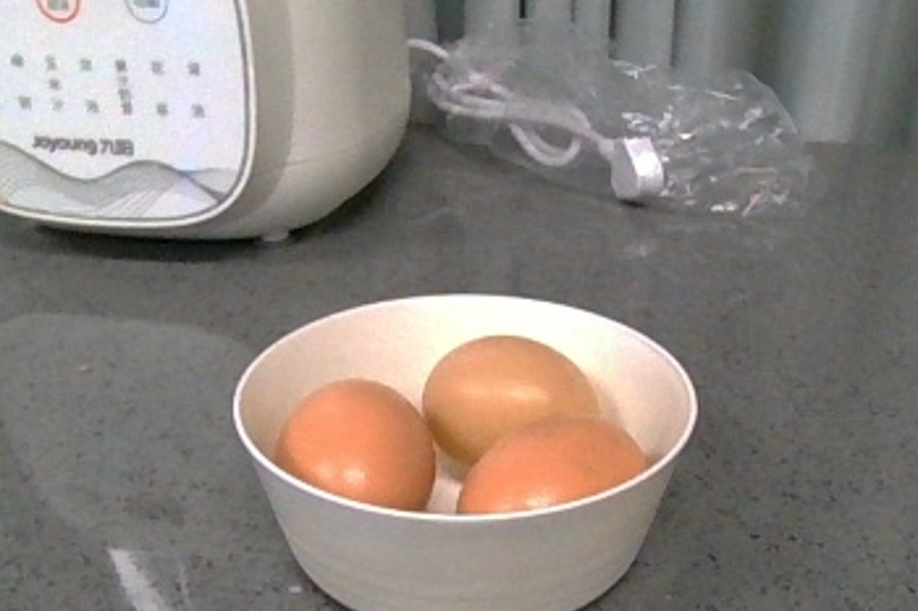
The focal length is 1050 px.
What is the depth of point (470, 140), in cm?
63.7
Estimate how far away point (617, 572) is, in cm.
26.3
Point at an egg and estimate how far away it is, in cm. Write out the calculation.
Pixel: (358, 441)
Edges: (289, 415), (433, 463)
Apparent span = √((433 − 289)² + (463 − 415)²) = 152 px
Actual span ≈ 4.0 cm
Distance = focal length × actual span ÷ apparent span = 1050 × 4.0 ÷ 152 = 27.6 cm
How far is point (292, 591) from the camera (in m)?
0.274
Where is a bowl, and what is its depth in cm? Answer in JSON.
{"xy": [444, 572], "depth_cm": 23.6}
